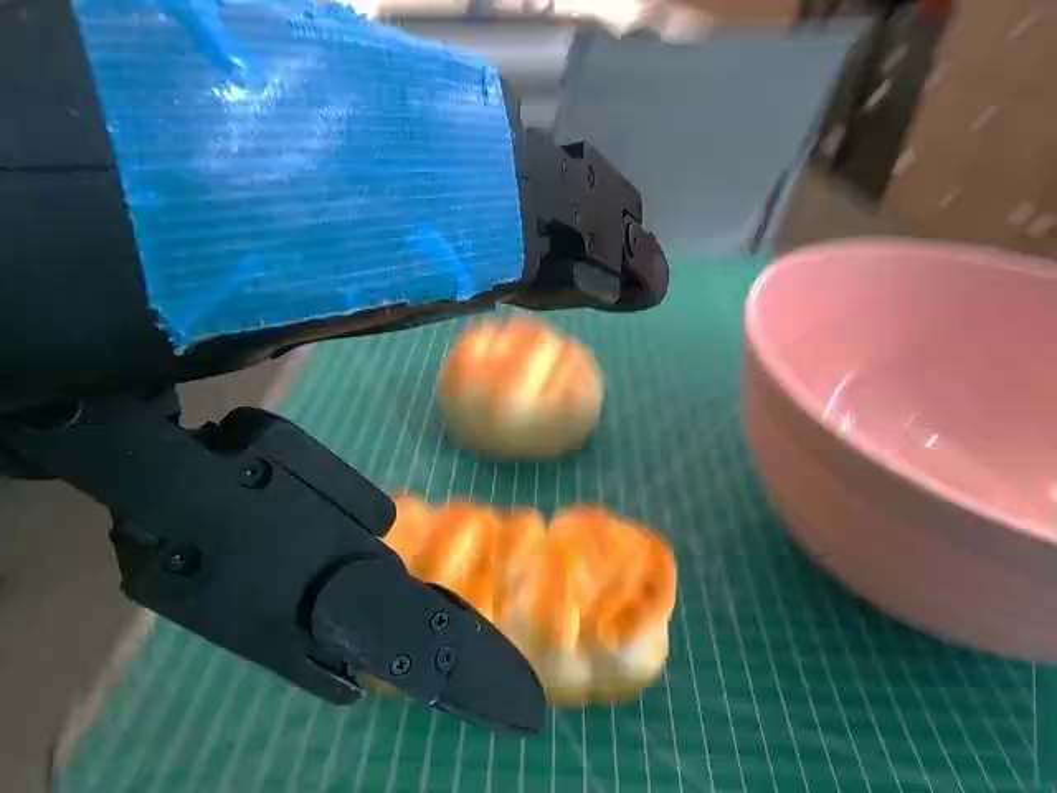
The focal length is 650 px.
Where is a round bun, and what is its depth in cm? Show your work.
Location: (521, 385)
Edges: (438, 388), (603, 388)
Size in pixels = 603 − 438 = 165 px
Real size ≈ 7.8 cm
Depth = focal length × real size / size in pixels = 650 × 7.8 / 165 = 30.7 cm
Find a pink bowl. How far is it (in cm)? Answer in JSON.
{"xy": [920, 433], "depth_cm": 30.8}
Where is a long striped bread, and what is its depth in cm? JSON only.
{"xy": [554, 592], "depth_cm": 19.8}
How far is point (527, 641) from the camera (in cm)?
19.3
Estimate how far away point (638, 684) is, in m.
0.20
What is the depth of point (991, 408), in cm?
30.2
